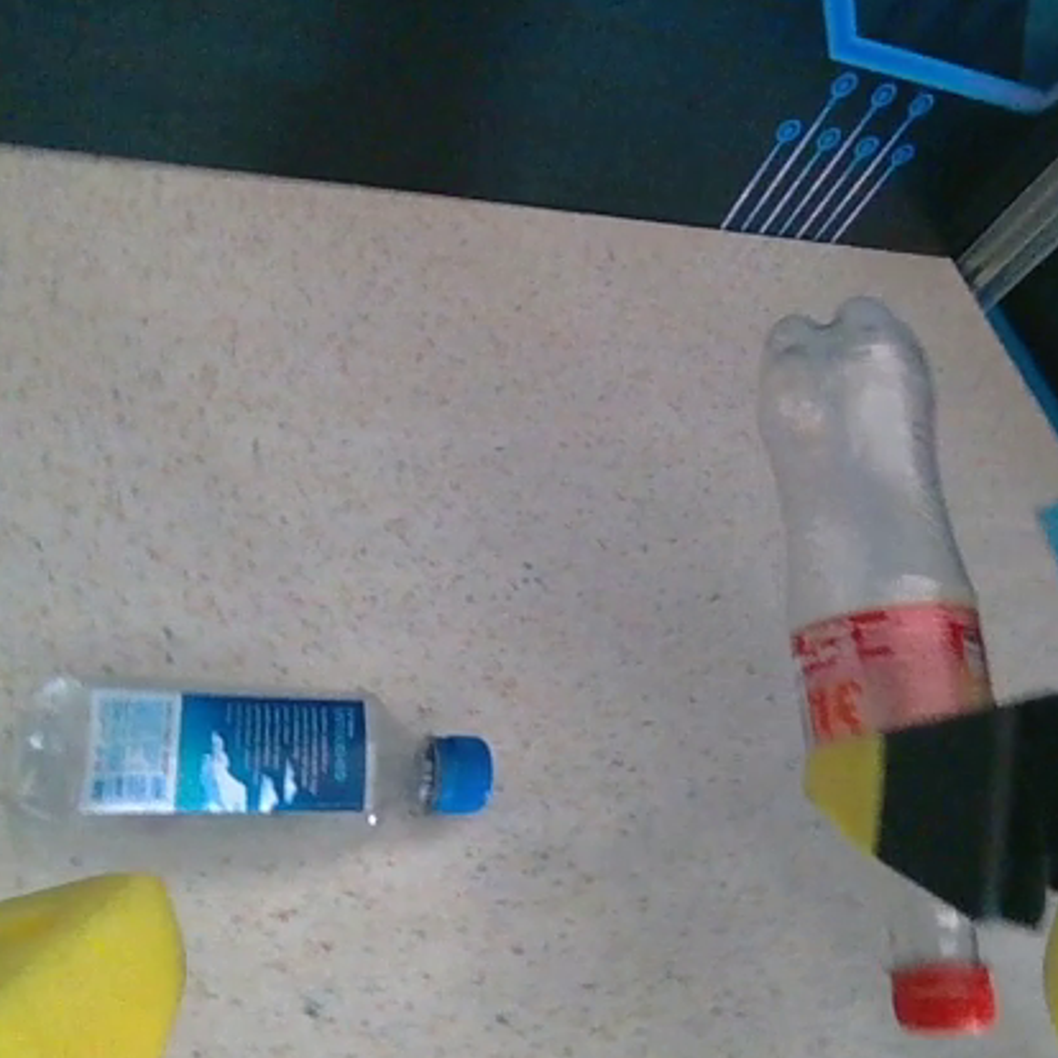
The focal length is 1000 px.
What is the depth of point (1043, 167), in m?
0.775
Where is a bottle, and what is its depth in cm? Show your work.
Pixel: (111, 747)
Edges: (22, 748), (490, 755)
Size in the image = sqrt((490 - 22)^2 + (755 - 748)^2) = 468 px
Actual size ≈ 15.9 cm
Distance = focal length * actual size / size in the image = 1000 * 15.9 / 468 = 34.0 cm
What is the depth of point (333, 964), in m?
0.362
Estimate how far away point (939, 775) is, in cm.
26.8
